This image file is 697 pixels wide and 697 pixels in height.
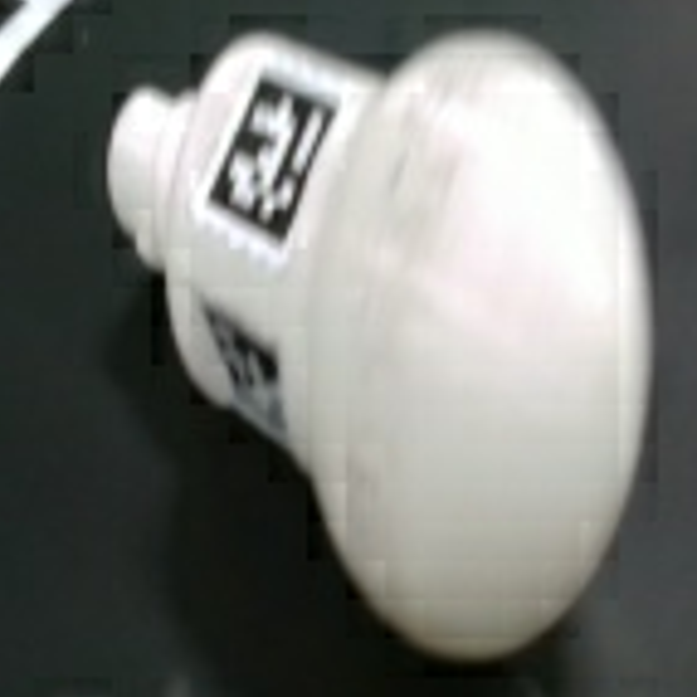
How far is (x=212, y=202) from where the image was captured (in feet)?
0.48

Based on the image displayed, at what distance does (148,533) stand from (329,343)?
0.06 meters

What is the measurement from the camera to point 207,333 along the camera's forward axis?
0.15 metres

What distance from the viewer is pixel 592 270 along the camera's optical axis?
0.11 m

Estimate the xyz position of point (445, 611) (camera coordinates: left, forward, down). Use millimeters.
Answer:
(-15, 118, 23)

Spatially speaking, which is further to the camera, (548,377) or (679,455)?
(679,455)

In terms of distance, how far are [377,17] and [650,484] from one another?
0.12 meters

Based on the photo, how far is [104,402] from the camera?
0.17 meters

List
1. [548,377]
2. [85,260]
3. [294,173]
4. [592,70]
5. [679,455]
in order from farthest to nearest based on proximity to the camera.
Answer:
1. [592,70]
2. [85,260]
3. [679,455]
4. [294,173]
5. [548,377]

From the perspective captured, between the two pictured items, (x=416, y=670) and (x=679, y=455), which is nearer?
(x=416, y=670)

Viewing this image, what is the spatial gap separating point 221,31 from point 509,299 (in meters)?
0.15

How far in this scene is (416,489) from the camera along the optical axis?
11.3 centimetres

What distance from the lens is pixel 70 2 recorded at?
248 mm

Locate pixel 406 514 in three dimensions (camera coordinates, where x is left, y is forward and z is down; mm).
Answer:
(-9, 114, 14)

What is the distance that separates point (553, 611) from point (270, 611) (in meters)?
0.06

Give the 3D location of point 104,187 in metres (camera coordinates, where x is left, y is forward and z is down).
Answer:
(0.066, 0.207, -0.025)

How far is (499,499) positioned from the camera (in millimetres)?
111

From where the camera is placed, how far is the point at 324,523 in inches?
6.27

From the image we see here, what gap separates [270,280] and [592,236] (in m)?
0.05

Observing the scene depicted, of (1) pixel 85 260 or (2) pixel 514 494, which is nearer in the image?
(2) pixel 514 494

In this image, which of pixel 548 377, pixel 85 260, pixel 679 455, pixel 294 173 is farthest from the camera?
pixel 85 260

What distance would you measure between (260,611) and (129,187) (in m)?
0.07

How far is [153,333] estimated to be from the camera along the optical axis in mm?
183
